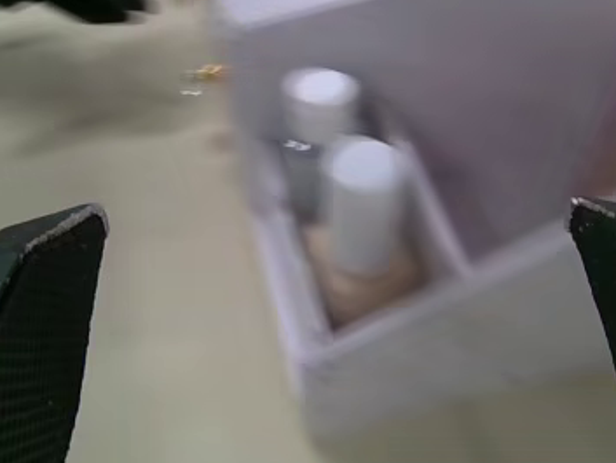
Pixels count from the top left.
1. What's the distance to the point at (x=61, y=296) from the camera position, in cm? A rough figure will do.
~8cm.
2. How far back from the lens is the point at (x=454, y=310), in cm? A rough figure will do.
~23cm.
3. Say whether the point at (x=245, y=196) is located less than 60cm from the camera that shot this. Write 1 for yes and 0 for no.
1
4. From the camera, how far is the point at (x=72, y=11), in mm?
~382mm.
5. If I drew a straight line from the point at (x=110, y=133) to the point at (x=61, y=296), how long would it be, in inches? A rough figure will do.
~13in.
